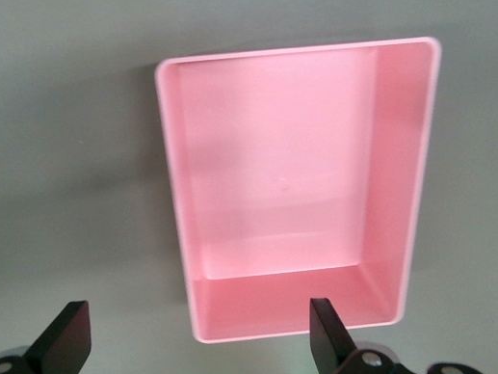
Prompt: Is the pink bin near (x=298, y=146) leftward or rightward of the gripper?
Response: From what I can see, right.

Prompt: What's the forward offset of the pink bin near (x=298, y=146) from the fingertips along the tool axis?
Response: The pink bin near (x=298, y=146): 290 mm.

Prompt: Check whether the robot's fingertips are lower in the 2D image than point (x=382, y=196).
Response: Yes.

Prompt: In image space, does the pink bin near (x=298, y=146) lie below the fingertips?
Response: No.

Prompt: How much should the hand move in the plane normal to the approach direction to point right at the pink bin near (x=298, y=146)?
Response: Shift 101 mm right and 54 mm up.

